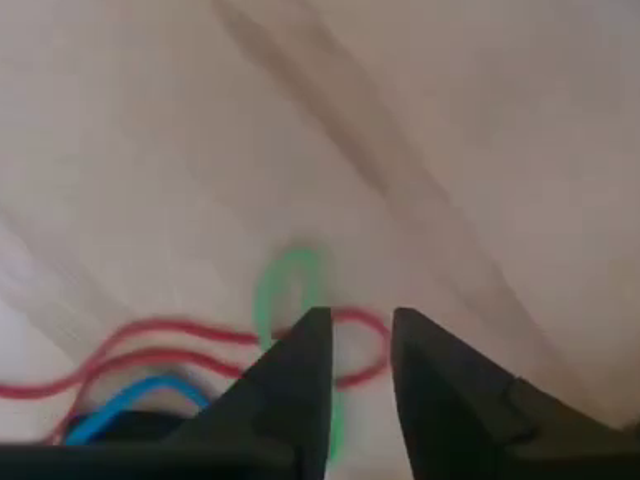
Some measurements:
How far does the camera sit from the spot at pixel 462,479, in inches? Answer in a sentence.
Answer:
The camera sees the spot at pixel 462,479 at a depth of 2.7 inches.
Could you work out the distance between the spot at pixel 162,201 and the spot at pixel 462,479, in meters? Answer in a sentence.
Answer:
The real-world distance between the spot at pixel 162,201 and the spot at pixel 462,479 is approximately 0.104 meters.
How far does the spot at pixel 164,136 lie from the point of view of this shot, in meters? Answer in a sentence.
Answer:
Relative to the camera, the spot at pixel 164,136 sits at a depth of 0.135 meters.
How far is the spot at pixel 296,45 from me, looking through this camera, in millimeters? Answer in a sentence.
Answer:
In camera coordinates, the spot at pixel 296,45 has a depth of 126 millimeters.
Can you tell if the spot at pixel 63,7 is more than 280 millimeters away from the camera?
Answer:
no
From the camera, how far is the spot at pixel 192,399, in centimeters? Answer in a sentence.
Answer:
The estimated depth of the spot at pixel 192,399 from the camera is 17.0 centimeters.
